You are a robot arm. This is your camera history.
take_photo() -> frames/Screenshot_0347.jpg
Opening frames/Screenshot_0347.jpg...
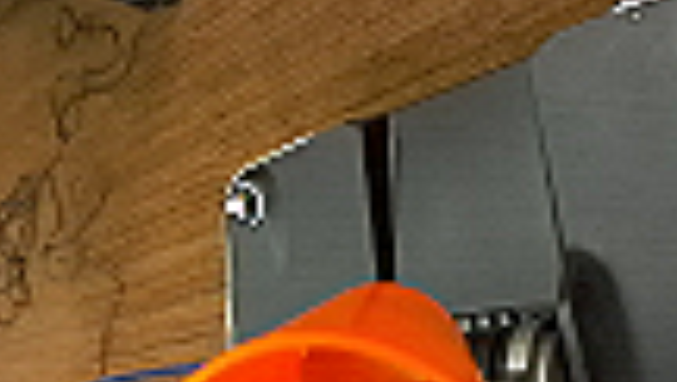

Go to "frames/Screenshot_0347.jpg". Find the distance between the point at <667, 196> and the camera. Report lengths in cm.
39.5 centimeters

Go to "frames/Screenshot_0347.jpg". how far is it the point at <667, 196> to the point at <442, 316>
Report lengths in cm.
31.0 centimeters

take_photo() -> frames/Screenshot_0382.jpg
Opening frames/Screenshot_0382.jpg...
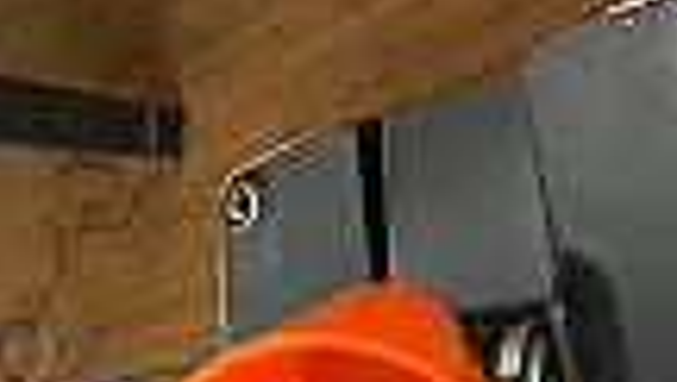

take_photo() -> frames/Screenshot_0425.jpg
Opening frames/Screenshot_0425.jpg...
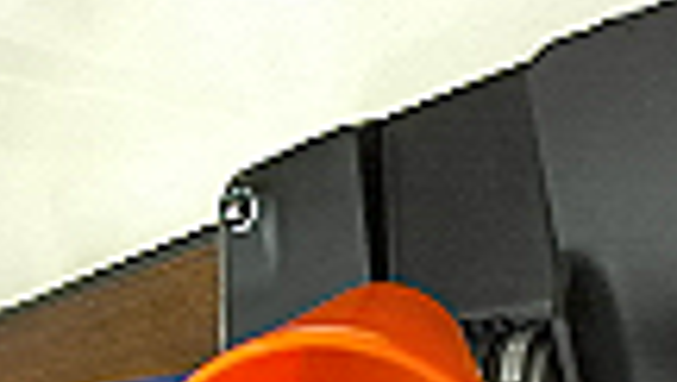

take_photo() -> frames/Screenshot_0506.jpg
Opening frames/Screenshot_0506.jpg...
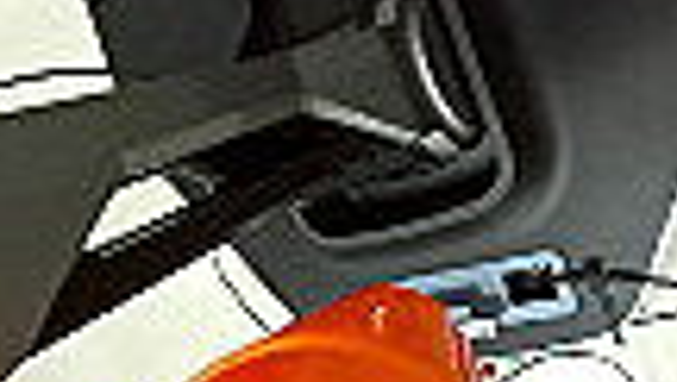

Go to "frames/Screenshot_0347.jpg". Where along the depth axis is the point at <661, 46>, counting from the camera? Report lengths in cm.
41.6 centimeters

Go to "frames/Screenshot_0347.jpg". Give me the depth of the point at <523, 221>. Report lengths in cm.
50.0 centimeters

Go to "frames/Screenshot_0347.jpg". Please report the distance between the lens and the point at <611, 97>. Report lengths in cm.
43.5 centimeters

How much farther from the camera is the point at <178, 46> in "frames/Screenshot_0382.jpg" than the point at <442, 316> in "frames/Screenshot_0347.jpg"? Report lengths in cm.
85.1 centimeters

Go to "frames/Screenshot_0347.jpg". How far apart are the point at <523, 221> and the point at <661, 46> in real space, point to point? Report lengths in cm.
18.2 centimeters

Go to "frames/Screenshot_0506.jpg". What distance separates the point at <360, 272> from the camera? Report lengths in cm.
52.0 centimeters

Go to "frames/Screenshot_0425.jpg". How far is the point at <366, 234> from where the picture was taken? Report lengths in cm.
57.4 centimeters

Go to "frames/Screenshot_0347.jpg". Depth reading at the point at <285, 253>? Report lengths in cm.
65.8 centimeters

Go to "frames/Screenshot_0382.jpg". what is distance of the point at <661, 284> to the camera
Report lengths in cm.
38.5 centimeters

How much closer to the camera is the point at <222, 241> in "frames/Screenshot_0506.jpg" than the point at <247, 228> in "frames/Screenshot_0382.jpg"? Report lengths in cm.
43.6 centimeters

